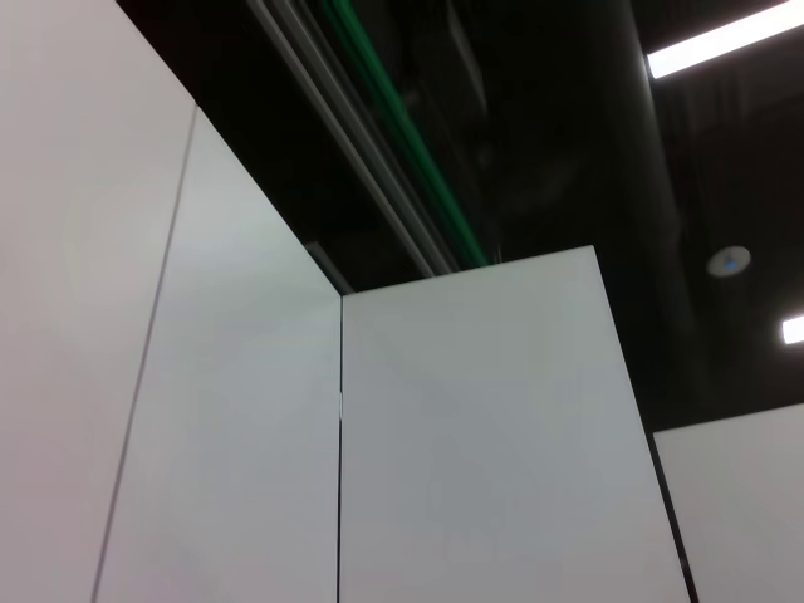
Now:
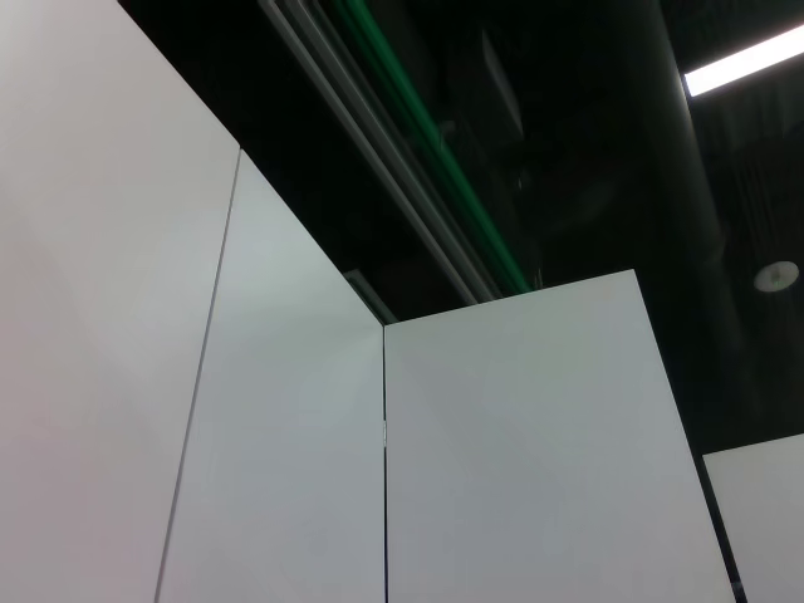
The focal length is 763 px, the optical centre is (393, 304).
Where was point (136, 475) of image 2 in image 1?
[77, 443]
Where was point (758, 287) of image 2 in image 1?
[710, 271]
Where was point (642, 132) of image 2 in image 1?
[605, 112]
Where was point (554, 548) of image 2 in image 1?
[507, 522]
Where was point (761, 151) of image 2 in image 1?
[720, 136]
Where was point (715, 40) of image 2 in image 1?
[680, 23]
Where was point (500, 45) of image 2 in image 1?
[467, 17]
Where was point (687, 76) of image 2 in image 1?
[650, 56]
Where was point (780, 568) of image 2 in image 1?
[724, 545]
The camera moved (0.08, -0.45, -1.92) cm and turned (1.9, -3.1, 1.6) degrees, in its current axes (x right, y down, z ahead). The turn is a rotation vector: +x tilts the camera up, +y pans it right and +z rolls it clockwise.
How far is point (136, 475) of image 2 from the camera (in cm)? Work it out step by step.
Match in image 1: (77, 443)
Lens distortion: small
With the camera's turn undone = (77, 443) rotated by (-1.9, 3.1, -1.6) degrees = (127, 474)
Disparity in x = 127 - 136 = -9 px, too small to triangulate
Depth ≈ 57.1 cm
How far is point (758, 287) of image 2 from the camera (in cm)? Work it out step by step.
Match in image 1: (710, 271)
Lens distortion: small
With the camera's turn undone = (710, 271) rotated by (-1.9, 3.1, -1.6) degrees = (758, 286)
Disparity in y = 286 - 287 = -1 px, too small to triangulate
Depth ≈ 380.8 cm
